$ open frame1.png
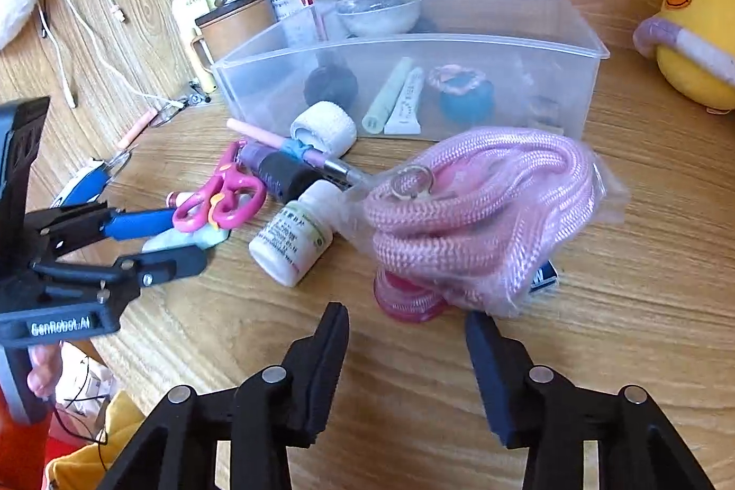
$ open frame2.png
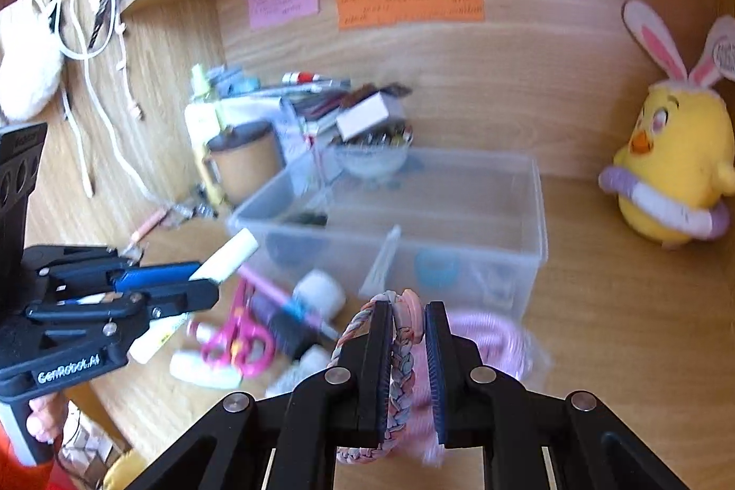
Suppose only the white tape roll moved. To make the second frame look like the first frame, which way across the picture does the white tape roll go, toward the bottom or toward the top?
toward the top
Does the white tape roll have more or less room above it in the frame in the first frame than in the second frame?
less
